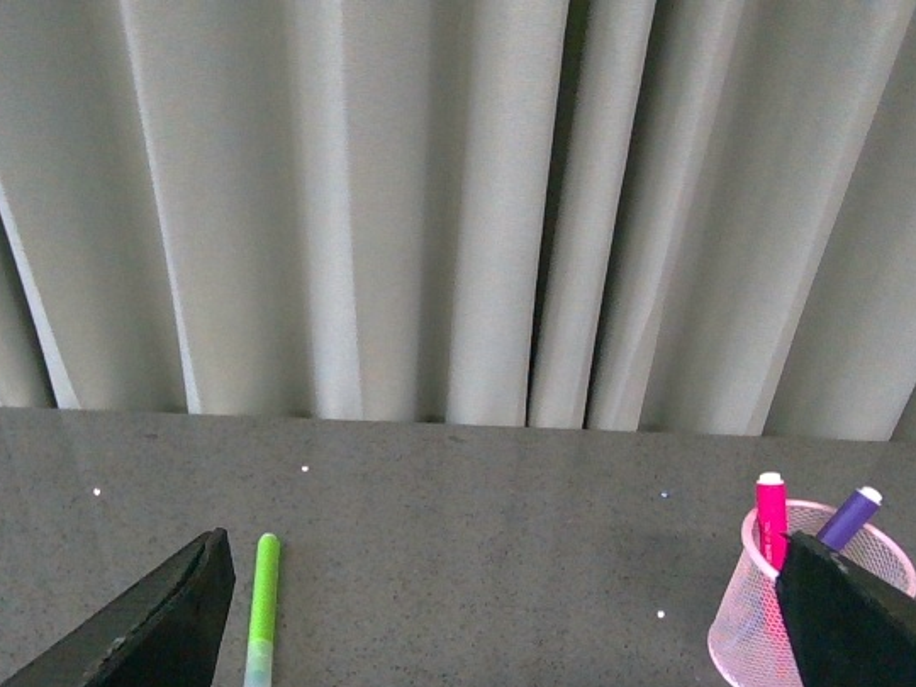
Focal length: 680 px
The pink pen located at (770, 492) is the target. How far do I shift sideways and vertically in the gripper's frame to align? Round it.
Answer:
Right 17 centimetres / down 15 centimetres
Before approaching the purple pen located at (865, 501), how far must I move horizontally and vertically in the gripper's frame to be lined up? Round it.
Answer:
Right 23 centimetres / down 16 centimetres
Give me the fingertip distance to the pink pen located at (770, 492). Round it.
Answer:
32 centimetres
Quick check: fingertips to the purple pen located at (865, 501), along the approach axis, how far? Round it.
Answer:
22 centimetres
